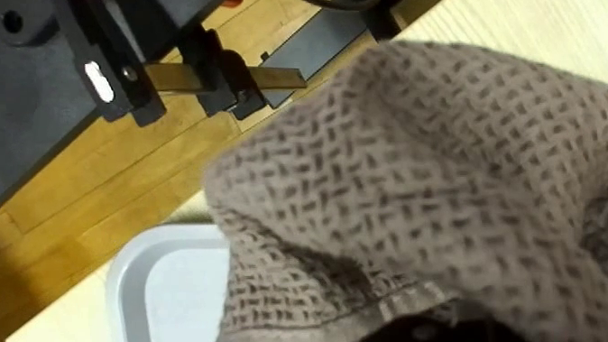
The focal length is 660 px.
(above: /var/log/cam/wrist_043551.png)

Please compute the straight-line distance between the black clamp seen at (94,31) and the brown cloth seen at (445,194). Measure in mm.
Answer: Approx. 252 mm.
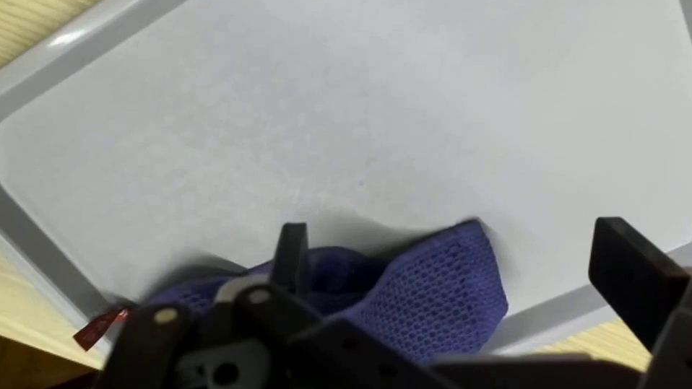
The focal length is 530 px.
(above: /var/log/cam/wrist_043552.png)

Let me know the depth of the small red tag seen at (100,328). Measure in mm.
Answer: Approx. 336 mm.
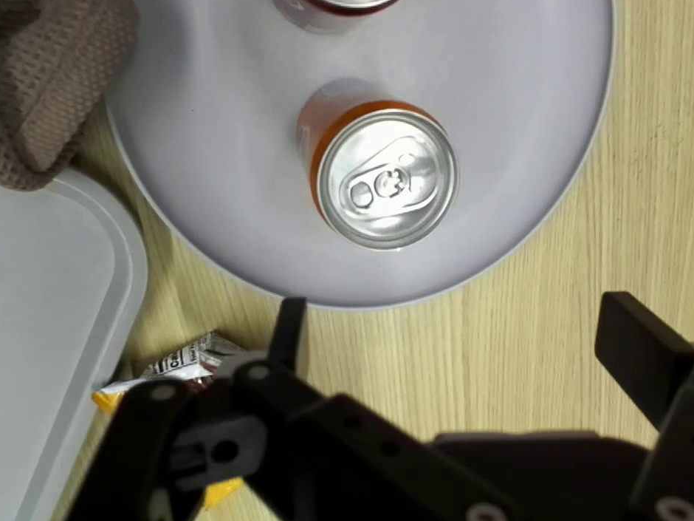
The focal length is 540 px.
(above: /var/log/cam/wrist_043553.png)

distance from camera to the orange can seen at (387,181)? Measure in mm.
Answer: Approx. 200 mm.
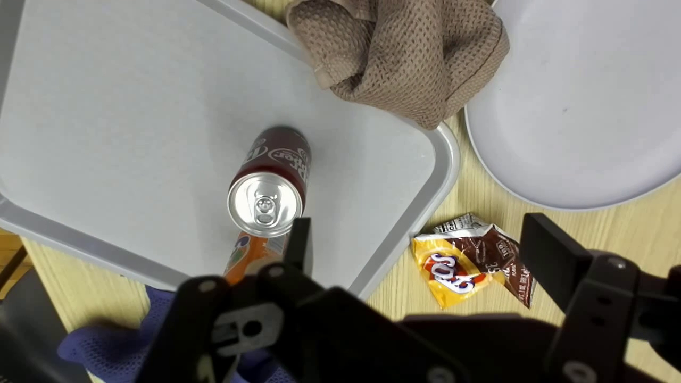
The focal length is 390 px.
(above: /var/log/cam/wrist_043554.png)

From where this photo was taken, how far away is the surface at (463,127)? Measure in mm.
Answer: Approx. 369 mm.
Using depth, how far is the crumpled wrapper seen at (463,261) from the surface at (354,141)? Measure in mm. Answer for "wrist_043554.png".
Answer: Approx. 168 mm.
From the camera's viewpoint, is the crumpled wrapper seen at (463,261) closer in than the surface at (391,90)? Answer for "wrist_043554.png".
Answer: No.
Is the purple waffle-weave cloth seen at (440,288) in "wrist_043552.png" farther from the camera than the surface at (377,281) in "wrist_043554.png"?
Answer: No.
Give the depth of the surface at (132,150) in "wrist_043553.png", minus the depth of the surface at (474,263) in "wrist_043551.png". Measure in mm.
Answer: 156 mm.
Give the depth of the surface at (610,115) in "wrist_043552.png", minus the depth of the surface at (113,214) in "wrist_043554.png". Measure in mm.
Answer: -111 mm.
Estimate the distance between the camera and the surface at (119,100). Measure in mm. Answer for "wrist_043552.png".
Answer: Approx. 290 mm.
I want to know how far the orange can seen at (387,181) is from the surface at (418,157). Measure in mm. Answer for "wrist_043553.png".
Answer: Approx. 14 mm.
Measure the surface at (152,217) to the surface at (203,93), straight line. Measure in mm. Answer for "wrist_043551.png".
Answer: Approx. 951 mm.
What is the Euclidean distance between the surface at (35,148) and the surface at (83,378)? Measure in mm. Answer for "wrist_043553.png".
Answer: Approx. 144 mm.
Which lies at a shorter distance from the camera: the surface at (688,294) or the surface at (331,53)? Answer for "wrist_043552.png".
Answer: The surface at (688,294).
